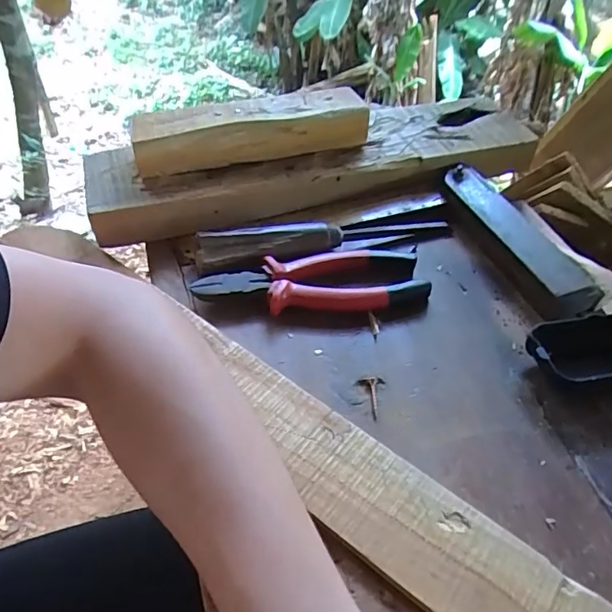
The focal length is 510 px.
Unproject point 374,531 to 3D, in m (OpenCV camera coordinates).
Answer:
(0.038, 0.126, 0.285)

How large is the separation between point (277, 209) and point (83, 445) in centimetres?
92.8

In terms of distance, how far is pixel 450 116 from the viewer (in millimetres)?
566

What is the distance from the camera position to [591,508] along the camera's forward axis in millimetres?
305

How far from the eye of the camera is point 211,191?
45.3cm

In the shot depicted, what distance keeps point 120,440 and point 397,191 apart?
0.349 metres

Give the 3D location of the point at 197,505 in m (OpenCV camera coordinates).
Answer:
(-0.051, 0.095, 0.242)

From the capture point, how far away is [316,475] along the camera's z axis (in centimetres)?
30.4

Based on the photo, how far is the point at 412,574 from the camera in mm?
270

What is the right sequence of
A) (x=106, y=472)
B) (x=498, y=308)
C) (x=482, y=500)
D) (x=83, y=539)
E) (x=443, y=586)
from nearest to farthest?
1. (x=443, y=586)
2. (x=482, y=500)
3. (x=498, y=308)
4. (x=83, y=539)
5. (x=106, y=472)

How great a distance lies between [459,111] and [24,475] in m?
1.101

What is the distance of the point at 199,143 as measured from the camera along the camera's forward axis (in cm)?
44.9

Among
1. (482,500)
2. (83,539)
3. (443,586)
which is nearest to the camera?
(443,586)

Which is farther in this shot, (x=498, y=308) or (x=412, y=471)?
(x=498, y=308)

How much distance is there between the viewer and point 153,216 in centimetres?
42.8

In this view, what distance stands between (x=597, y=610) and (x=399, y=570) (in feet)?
0.331

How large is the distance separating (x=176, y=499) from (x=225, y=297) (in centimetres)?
17.7

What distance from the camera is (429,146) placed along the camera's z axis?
20.31 inches

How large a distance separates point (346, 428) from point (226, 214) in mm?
232

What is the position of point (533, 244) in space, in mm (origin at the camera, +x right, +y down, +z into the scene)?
(193, -52, 433)

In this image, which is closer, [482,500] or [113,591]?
[482,500]

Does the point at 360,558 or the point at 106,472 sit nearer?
the point at 360,558

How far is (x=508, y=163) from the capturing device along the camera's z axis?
1.803 ft
